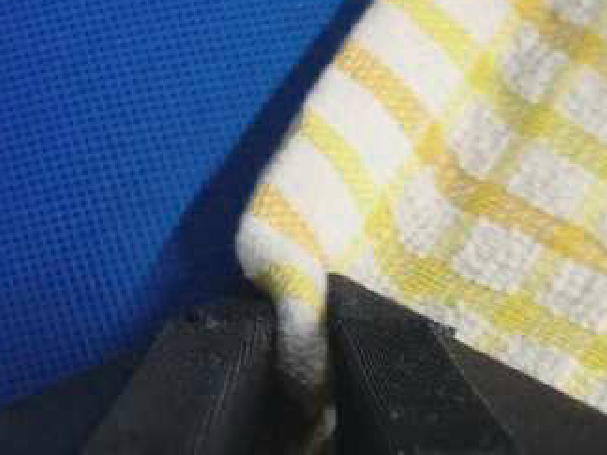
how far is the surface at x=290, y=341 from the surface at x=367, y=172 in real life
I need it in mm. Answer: 29 millimeters
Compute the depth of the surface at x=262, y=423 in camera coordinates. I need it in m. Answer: 0.143 meters
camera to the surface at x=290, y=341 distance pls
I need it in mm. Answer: 142 millimeters
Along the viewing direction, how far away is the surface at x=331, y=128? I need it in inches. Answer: 6.2 inches
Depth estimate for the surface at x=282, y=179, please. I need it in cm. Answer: 15.2 centimeters
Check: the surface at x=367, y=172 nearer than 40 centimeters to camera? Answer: Yes
